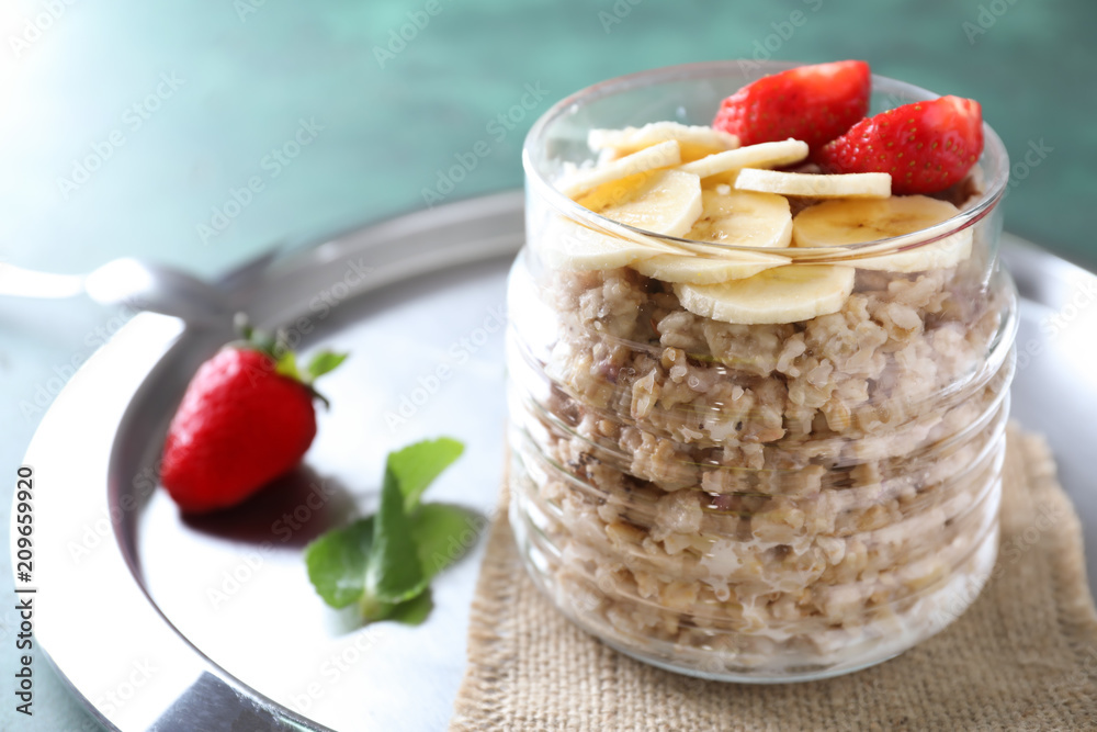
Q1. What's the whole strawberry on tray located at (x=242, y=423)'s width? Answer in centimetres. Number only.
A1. 2.9

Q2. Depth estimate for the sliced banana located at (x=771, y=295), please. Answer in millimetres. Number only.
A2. 272

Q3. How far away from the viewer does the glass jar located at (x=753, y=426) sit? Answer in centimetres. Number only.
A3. 27.8

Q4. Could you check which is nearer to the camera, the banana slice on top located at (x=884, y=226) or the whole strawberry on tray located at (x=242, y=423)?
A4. banana slice on top

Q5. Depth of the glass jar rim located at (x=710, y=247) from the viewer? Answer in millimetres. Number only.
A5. 271

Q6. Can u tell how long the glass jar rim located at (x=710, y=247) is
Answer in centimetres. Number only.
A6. 8.6

